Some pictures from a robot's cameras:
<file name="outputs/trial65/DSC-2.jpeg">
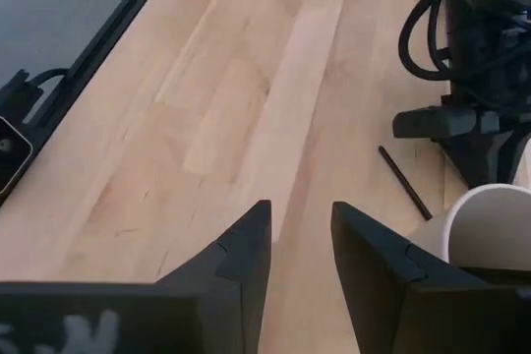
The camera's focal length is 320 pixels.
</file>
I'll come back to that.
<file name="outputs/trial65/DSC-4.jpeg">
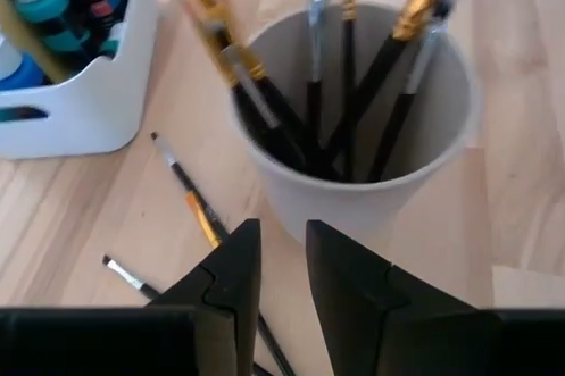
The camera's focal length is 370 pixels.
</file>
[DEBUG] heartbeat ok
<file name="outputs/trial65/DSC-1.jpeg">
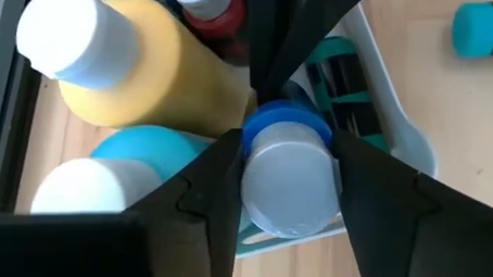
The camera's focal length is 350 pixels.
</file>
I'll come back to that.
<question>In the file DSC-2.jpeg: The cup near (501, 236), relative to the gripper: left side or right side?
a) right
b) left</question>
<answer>a) right</answer>
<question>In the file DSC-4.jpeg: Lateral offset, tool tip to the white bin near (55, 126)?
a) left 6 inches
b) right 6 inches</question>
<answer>a) left 6 inches</answer>
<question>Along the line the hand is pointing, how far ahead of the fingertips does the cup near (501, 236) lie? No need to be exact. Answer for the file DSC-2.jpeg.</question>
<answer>2 inches</answer>
